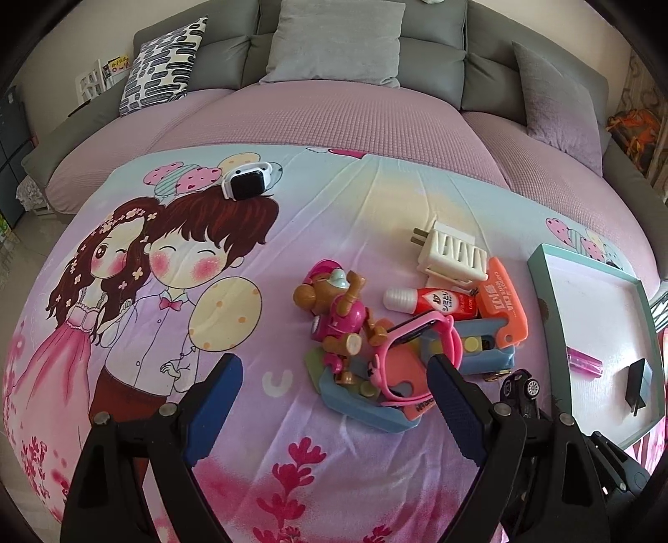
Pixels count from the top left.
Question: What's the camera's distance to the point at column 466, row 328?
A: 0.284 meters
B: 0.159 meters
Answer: B: 0.159 meters

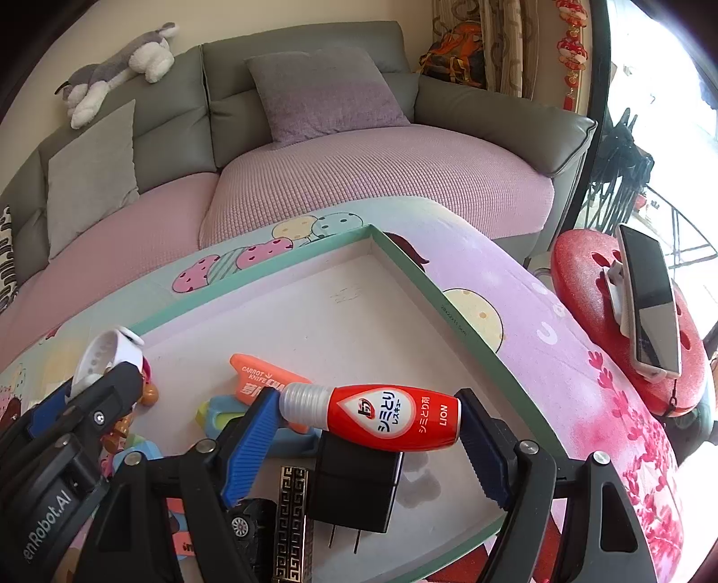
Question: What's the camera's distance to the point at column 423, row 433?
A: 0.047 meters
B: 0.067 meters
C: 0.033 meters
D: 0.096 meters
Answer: D: 0.096 meters

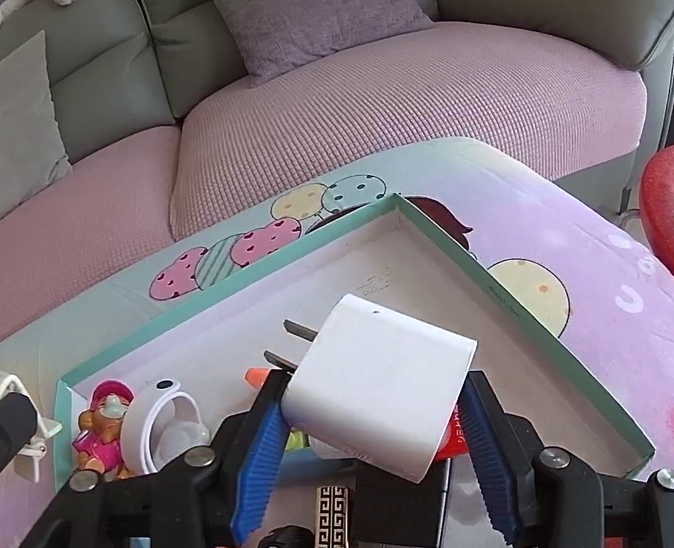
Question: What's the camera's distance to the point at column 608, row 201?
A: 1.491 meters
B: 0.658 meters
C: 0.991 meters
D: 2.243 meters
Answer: B: 0.658 meters

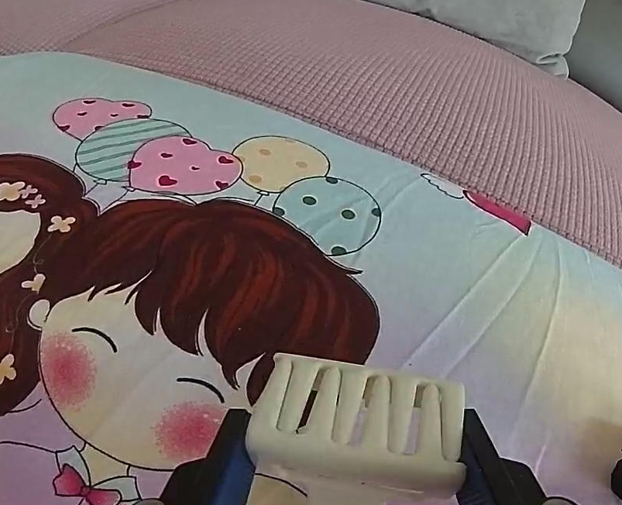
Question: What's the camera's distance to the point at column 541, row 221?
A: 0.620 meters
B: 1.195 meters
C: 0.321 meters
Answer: C: 0.321 meters

